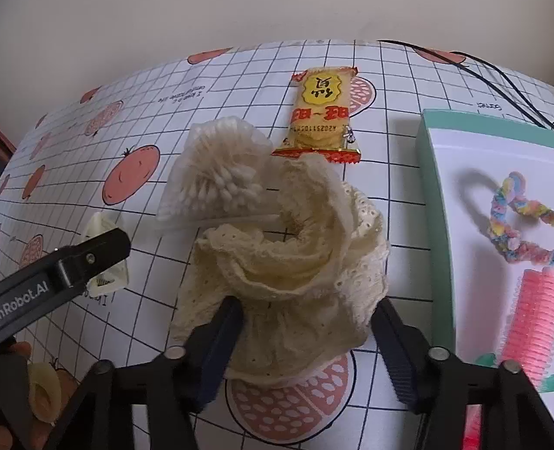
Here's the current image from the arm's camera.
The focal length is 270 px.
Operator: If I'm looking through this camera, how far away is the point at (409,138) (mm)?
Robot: I'd say 168 millimeters.
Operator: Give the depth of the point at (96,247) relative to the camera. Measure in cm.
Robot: About 11.6 centimeters.
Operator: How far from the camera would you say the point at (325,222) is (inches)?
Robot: Close to 4.3 inches.
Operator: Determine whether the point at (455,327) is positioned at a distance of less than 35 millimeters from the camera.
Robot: nope
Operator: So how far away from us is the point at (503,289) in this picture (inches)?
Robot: Looks like 4.1 inches.
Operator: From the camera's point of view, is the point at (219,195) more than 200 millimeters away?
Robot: nope
